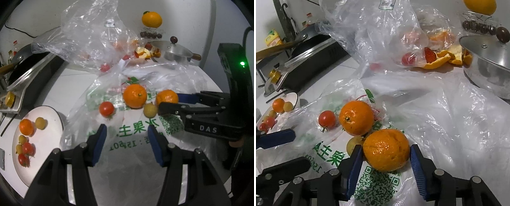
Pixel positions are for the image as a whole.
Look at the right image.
Between the surface at [347, 162] and the surface at [357, 87], the more distant from the lens is the surface at [357, 87].
The straight-line distance between the surface at [347, 162] and the surface at [428, 30] is 31.2 cm.
The camera depth at the surface at [443, 149] is 11.3 cm.
